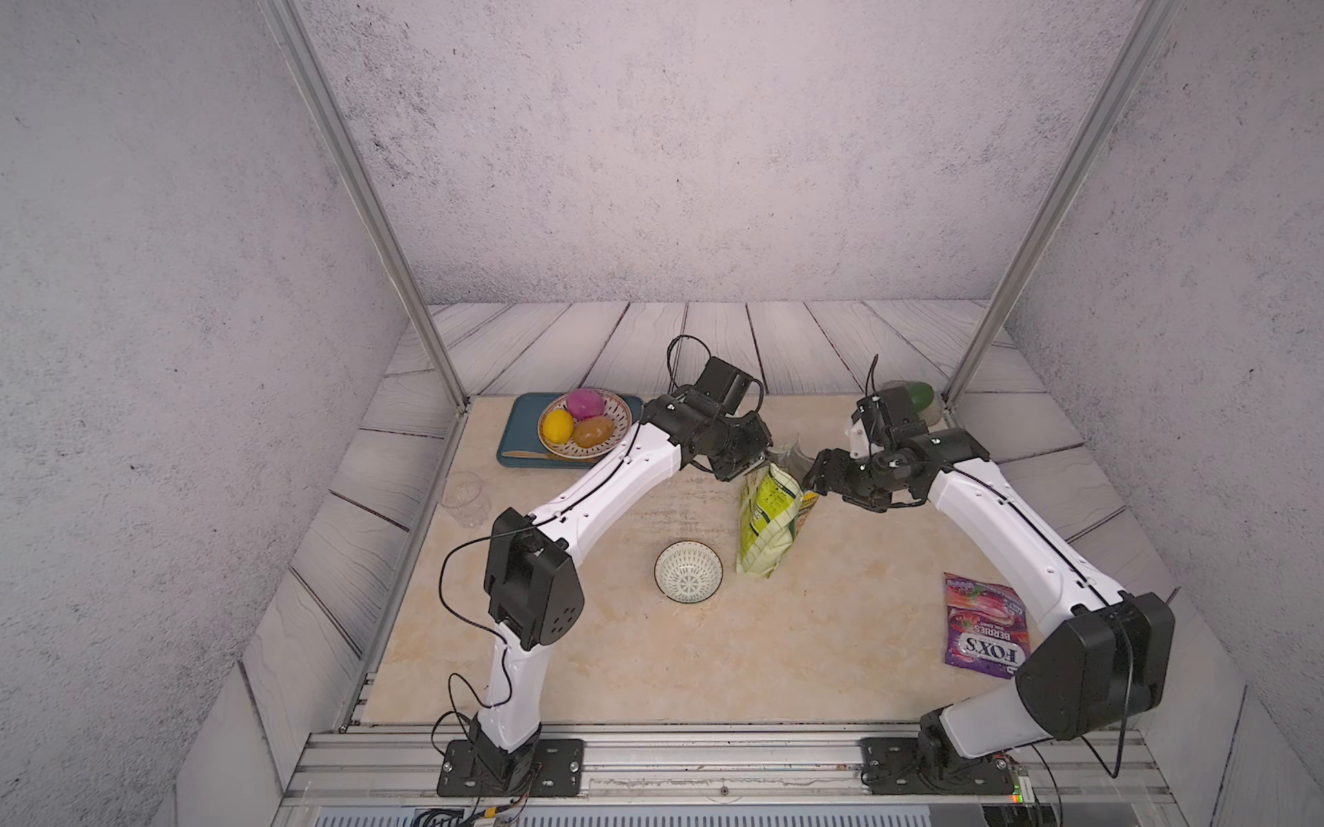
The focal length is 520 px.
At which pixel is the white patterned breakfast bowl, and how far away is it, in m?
(687, 571), 0.940 m
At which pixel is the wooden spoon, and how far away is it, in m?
(509, 453), 1.129 m
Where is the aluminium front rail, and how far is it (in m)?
(627, 766), 0.758 m
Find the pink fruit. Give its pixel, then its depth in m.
(584, 403), 1.131 m
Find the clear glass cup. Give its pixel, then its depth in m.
(461, 488), 1.031 m
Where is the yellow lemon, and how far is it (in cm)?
(558, 425), 111.2 cm
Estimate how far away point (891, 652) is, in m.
0.86
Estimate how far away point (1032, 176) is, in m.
0.89
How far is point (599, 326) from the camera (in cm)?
112.3
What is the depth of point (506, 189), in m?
0.91
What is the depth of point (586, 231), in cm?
96.8
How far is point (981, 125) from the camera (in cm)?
83.2
